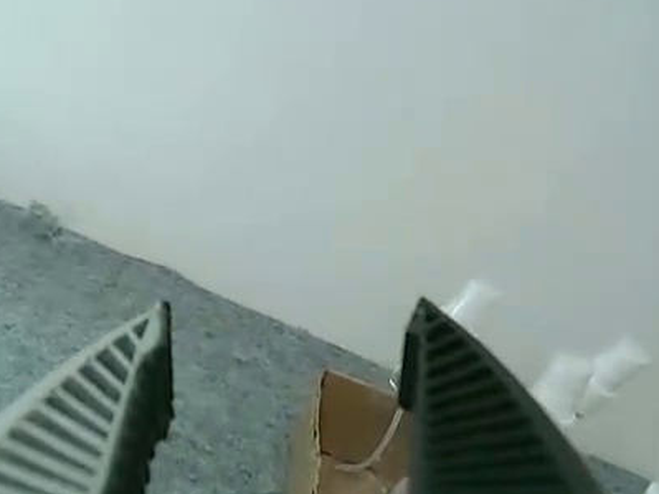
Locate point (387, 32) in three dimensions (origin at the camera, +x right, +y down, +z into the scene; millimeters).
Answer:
(39, -144, 500)

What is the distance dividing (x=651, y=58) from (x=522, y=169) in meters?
0.10

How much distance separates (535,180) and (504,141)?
3.7cm

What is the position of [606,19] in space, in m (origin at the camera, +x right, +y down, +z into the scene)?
(0.173, -0.143, 0.481)

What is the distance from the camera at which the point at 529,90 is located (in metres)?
0.51

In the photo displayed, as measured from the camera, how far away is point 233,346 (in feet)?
1.77

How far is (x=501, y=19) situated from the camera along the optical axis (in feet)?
1.60

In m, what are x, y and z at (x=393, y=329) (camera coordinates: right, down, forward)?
(0.051, 0.065, 0.606)

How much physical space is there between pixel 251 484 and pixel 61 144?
0.31 meters

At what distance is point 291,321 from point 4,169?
0.27m

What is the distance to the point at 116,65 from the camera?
535 millimetres

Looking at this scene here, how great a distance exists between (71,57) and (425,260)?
0.31 meters

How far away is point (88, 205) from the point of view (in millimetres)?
595

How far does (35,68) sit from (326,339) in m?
0.31

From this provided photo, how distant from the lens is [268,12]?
0.51 metres

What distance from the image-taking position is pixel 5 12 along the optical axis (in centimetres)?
52.6

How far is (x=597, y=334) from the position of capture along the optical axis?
1.904ft

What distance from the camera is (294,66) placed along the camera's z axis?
20.44 inches
